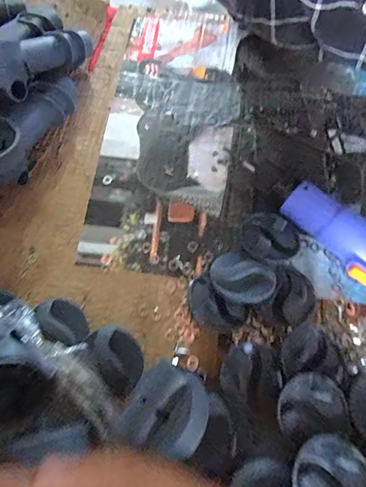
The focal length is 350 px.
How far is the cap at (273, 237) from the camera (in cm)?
34.2
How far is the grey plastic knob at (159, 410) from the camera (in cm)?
27.0
